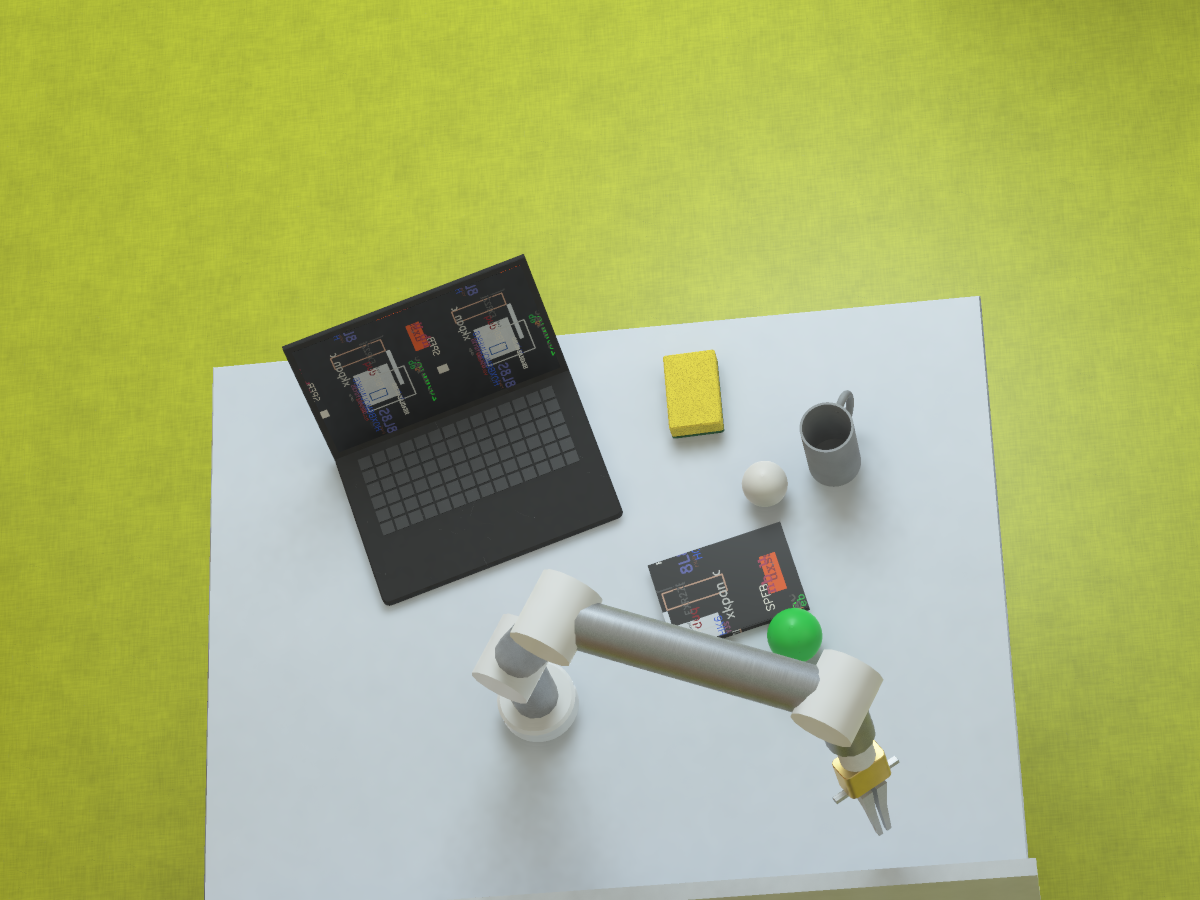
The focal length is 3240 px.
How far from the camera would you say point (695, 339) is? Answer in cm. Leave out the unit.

411

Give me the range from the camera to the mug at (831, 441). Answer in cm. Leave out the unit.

402

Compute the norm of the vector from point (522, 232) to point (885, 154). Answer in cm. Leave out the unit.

57

